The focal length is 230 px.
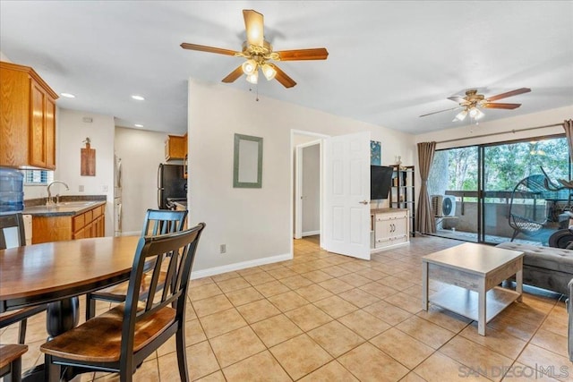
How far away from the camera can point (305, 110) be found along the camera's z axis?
13.0 feet

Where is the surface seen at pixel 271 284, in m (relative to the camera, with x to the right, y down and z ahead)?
(-0.18, 1.15, 2.82)

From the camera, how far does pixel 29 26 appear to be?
195cm

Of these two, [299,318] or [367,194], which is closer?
[299,318]

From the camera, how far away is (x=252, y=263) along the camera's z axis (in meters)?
3.40

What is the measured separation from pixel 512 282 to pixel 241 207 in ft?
11.6

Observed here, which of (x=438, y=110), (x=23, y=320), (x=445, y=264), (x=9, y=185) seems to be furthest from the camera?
(x=438, y=110)

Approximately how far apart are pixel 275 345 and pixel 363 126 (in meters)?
4.46

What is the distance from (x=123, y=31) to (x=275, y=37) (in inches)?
53.2

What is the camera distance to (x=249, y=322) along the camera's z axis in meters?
2.04

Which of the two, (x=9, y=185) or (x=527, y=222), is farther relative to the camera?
(x=527, y=222)

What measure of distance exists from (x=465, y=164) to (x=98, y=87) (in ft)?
22.9

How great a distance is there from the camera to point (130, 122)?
4.86m

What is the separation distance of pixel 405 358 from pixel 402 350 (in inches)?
3.4

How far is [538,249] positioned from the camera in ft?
9.10

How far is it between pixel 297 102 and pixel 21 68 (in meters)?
3.17

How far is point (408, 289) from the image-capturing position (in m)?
2.68

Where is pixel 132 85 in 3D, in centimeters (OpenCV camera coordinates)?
(-209, -143, 310)

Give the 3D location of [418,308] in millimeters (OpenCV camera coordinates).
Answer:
(1309, 1162, 2268)

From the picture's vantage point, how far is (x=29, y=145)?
93.3 inches

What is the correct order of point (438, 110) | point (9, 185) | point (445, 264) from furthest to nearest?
point (438, 110) → point (9, 185) → point (445, 264)

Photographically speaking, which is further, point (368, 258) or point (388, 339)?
point (368, 258)

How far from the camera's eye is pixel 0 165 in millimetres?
2209
